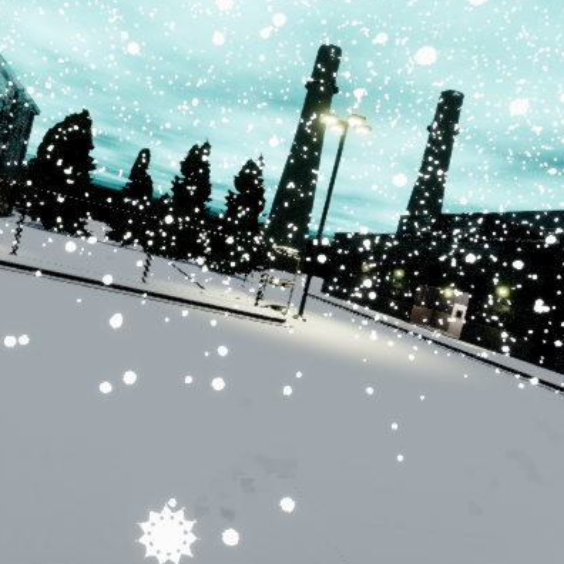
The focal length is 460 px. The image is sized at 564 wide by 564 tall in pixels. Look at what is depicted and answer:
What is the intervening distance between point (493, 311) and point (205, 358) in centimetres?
2833

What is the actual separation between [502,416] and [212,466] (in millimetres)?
10220

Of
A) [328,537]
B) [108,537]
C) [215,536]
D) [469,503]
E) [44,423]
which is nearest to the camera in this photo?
[108,537]

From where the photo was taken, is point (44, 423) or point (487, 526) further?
point (487, 526)

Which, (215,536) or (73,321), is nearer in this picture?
(215,536)

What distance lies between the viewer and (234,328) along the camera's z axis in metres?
16.0

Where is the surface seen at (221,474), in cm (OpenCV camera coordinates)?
(-75, 226, 549)

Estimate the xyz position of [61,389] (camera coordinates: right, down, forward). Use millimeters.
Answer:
(-3310, 1599, 6547)

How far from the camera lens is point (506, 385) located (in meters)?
19.6

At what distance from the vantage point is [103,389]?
16.4 feet

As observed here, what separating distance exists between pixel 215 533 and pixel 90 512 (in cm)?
118

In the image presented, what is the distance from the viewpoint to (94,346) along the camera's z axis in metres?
9.16

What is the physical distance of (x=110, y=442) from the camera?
5451mm

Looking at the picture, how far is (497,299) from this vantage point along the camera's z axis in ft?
111

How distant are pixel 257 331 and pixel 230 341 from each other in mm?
3215

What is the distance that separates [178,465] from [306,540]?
1.65 metres

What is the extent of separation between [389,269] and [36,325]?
39.7 meters

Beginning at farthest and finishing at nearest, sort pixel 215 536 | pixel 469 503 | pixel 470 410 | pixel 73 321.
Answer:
pixel 470 410
pixel 73 321
pixel 469 503
pixel 215 536

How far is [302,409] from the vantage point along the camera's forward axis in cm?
895

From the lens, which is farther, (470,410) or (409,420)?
(470,410)

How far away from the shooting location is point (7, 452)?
15.0 feet

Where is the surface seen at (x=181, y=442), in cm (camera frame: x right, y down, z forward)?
(-136, 210, 604)

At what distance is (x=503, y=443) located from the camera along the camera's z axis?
34.7 feet
